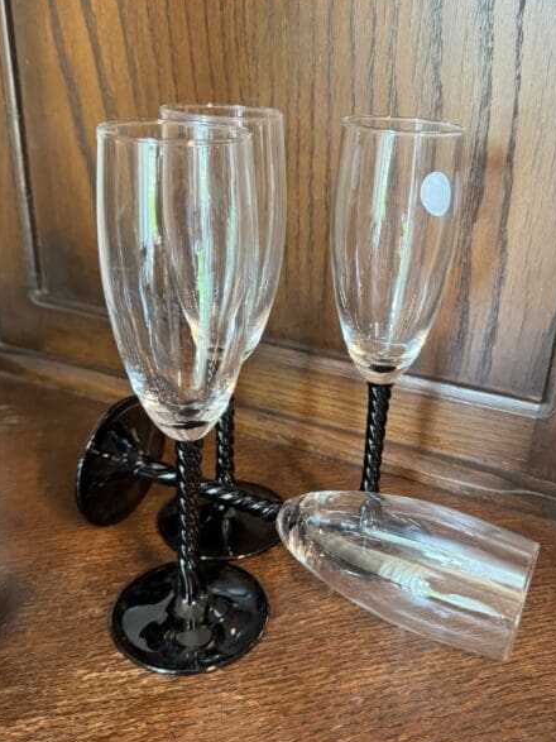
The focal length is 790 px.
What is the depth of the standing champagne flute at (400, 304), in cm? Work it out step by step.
Opposite edges: (405, 118), (367, 493)
Physical size ≈ 22.5 cm
Size in the image = √((405 − 367)² + (493 − 118)²) = 377 px
Depth = focal length × physical size ÷ size in the image = 790 × 22.5 ÷ 377 = 47.1 cm
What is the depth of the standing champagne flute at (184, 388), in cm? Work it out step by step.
Opposite edges: (174, 122), (188, 674)
Physical size ≈ 26.7 cm
Size in the image = √((188 − 174)² + (674 − 122)²) = 552 px
Depth = focal length × physical size ÷ size in the image = 790 × 26.7 ÷ 552 = 38.2 cm
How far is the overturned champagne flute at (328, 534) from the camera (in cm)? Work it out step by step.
Opposite edges: (85, 450), (526, 601)
Physical size ≈ 26.0 cm
Size in the image = √((526 − 85)² + (601 − 450)²) = 466 px
Depth = focal length × physical size ÷ size in the image = 790 × 26.0 ÷ 466 = 44.1 cm
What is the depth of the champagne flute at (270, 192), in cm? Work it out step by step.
Opposite edges: (227, 104), (224, 560)
Physical size ≈ 27.8 cm
Size in the image = √((227 − 224)² + (560 − 104)²) = 456 px
Depth = focal length × physical size ÷ size in the image = 790 × 27.8 ÷ 456 = 48.2 cm
